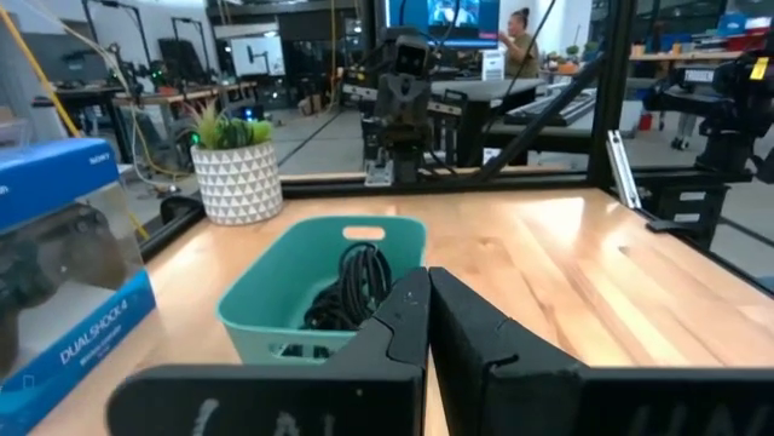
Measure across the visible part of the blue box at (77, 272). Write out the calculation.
True size ~ 21.2 cm
Opposite edges: (77, 139), (77, 384)
Size in the image = 384 - 139 = 245 px
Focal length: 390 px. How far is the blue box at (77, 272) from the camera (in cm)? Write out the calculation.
Depth = focal length * true size / size in the image = 390 * 21.2 / 245 = 33.7 cm
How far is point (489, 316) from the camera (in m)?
0.074
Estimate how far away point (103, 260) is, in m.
0.372
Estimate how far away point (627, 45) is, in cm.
67.6
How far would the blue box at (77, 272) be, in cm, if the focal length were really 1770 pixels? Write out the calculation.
Depth = focal length * true size / size in the image = 1770 * 21.2 / 245 = 153.2 cm
